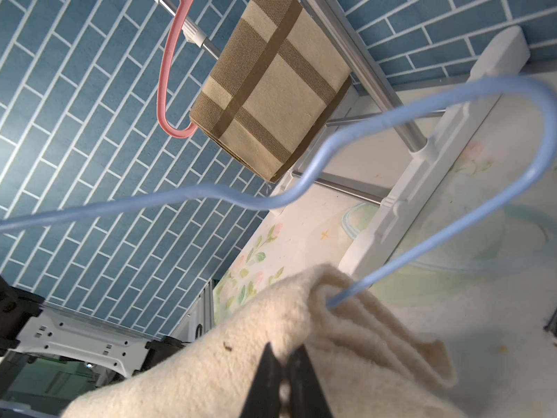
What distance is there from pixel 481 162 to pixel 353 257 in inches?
7.76

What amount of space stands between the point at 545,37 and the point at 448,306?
341 millimetres

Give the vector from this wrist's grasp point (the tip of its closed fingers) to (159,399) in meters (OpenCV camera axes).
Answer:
(-0.068, 0.047, 0.036)

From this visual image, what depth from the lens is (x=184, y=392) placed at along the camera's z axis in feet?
0.382

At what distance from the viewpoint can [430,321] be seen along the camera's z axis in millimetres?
253

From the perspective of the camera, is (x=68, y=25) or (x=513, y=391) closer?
(x=513, y=391)

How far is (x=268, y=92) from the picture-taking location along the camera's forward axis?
1.604ft

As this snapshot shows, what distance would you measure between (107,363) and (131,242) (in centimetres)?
35.5

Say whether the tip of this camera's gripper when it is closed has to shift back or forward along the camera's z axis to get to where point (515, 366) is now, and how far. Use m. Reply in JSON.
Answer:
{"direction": "forward", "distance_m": 0.097}

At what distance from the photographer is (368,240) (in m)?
0.316

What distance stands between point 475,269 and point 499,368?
87mm

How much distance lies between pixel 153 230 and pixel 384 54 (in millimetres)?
737

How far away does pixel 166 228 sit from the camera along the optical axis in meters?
0.719

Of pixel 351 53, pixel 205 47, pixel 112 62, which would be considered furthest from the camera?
pixel 112 62

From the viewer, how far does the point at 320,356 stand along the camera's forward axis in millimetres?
92

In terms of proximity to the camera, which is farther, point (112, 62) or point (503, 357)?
point (112, 62)

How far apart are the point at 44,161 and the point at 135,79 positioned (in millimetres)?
293

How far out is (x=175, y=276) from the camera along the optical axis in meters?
0.775

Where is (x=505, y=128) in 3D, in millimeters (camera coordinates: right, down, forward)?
(289, -95, 302)

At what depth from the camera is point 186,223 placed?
731 millimetres

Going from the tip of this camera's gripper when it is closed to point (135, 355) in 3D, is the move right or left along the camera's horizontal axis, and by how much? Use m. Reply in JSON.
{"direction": "left", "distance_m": 0.272}

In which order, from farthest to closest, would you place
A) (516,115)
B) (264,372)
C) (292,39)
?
(292,39) > (516,115) > (264,372)

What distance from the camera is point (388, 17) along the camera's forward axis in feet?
1.421

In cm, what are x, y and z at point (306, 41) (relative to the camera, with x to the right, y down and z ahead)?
(5.5, -30.0, 46.2)

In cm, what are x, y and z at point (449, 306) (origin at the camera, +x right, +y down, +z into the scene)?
(18.2, 9.7, 24.8)

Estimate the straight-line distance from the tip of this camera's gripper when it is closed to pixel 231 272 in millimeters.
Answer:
647

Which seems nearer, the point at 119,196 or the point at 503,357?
the point at 503,357
